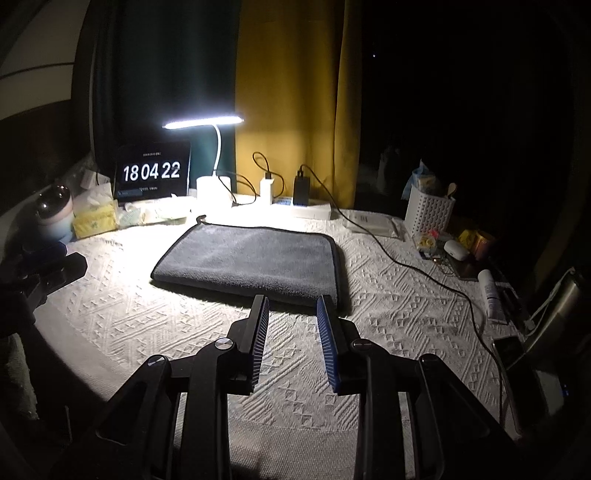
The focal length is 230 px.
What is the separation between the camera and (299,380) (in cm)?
21.4

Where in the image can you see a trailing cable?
(424, 273)

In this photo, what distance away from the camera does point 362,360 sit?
0.07m

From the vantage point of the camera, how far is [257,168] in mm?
598

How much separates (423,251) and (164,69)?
0.86 meters

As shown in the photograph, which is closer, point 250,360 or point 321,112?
point 250,360

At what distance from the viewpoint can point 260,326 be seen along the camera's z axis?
0.304 ft

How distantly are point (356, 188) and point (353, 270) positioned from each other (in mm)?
295

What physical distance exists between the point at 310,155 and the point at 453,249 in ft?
1.37

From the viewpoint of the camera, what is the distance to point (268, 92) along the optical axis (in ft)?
1.53

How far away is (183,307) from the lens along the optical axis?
28.6 cm

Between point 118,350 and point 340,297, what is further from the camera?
point 340,297

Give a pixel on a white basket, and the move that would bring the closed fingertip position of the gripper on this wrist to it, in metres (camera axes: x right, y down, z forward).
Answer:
(428, 212), offset (0.321, -0.105, 0.338)

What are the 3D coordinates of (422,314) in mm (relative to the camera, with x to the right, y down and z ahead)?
(198, 111, 292)

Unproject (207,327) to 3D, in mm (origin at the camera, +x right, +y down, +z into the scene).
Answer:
(-110, 111, 265)

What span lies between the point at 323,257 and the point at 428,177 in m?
0.33

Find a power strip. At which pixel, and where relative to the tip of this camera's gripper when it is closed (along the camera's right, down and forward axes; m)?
(310, 211), offset (0.043, -0.110, 0.429)

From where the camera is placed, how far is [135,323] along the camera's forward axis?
244 millimetres

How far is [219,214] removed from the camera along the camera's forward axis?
0.54 m
